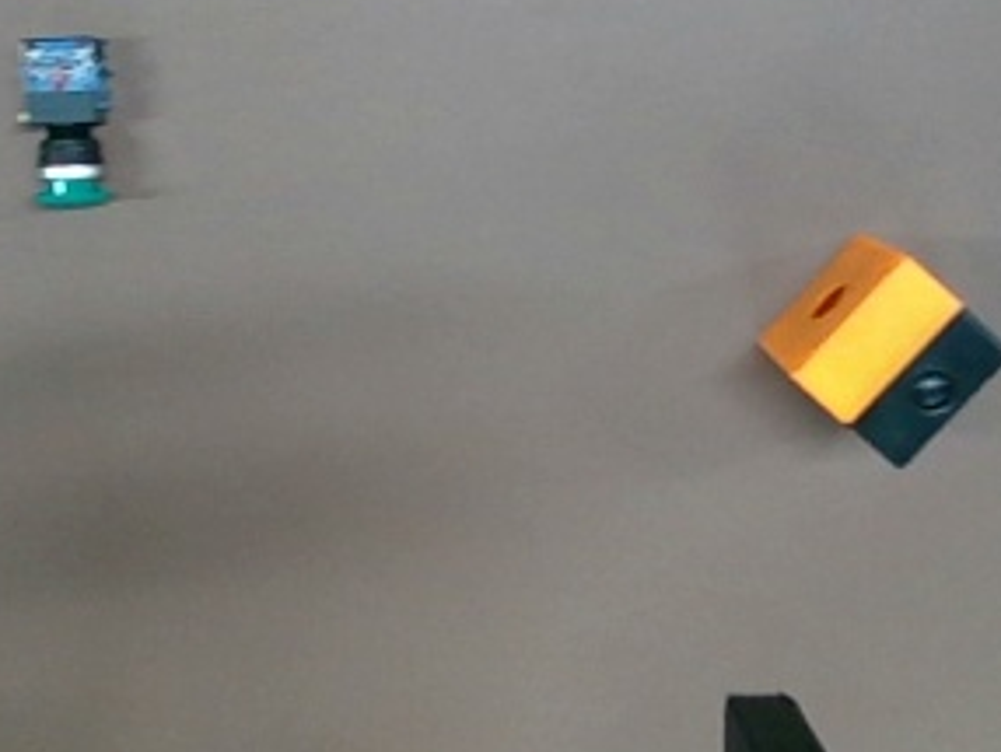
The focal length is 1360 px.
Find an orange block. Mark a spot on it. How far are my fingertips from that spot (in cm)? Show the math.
Where the fingertips would meet: at (328, 722), depth ≈ 16.4 cm
Orange block: at (866, 320), depth ≈ 58.0 cm
Ahead = object depth - fingertip depth = 58.0 - 16.4 = 41.6 cm
Right of the fingertips ≈ 20.3 cm
Down from the fingertips ≈ -2.1 cm
Straight-line distance = √(ahead² + right² + down²) = √(41.6² + 20.3² + (-2.1)²) = 46.3 cm
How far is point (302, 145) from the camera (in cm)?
65.3
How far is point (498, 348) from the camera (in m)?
0.665
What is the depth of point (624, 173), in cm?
65.0
